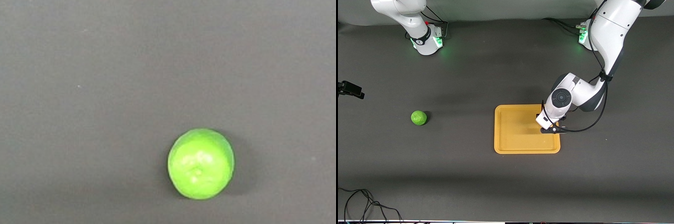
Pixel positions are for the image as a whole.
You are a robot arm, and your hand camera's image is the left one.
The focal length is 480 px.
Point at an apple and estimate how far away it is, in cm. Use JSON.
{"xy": [203, 164], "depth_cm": 52.3}
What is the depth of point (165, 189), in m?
0.59
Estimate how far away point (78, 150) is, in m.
0.58
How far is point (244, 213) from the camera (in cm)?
59.9
